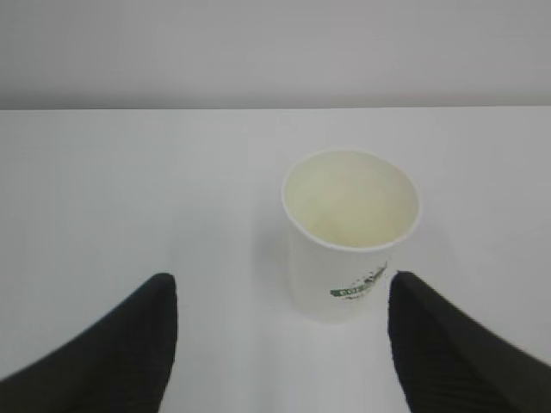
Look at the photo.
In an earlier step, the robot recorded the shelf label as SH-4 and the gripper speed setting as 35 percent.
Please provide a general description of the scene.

A single pale cup stands upright on a plain, light-coloured surface, with its open top visible. Two dark gripper fingers extend into view from the lower edge, on either side of the cup. The rest of the surface is clear, and a plain pale grey area lies beyond its far edge.

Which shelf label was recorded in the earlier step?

The recorded shelf label was SH-4.

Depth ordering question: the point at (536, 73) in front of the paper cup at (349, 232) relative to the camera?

Nope.

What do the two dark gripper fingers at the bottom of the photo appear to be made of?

Black plastic or rubber

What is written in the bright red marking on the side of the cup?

The marking on the side of the cup is dark green rather than bright red, and it is not clearly legible.

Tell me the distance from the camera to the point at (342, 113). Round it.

52cm.

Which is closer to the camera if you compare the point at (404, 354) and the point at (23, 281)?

The point at (404, 354).

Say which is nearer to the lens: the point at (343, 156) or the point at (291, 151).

The point at (343, 156).

